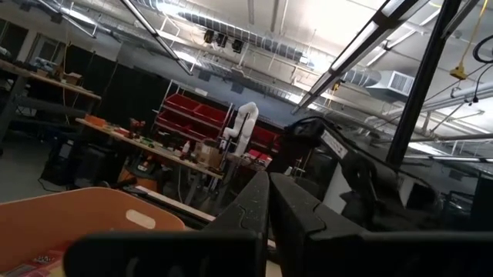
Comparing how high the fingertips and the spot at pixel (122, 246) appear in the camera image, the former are higher.
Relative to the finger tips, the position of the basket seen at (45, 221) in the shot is lower.
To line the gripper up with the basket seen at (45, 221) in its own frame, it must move 7.2 in down.
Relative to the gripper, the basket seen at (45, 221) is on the left.
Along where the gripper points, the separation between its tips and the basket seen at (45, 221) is 8.1 in.
